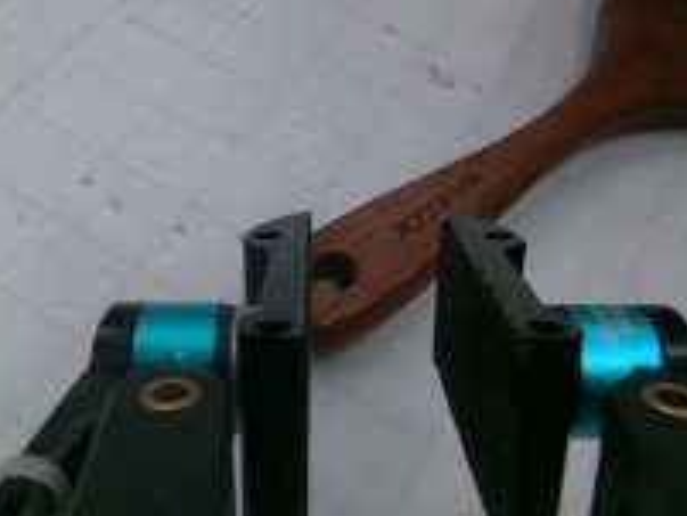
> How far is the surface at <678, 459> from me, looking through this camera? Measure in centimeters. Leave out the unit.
6.3
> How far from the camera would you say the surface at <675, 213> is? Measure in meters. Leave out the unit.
0.188
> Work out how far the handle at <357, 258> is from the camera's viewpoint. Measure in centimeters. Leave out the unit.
15.1
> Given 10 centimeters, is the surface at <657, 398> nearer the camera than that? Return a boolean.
True
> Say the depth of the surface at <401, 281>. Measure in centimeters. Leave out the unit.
15.2
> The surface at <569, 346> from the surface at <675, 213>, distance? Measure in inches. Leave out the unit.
5.0
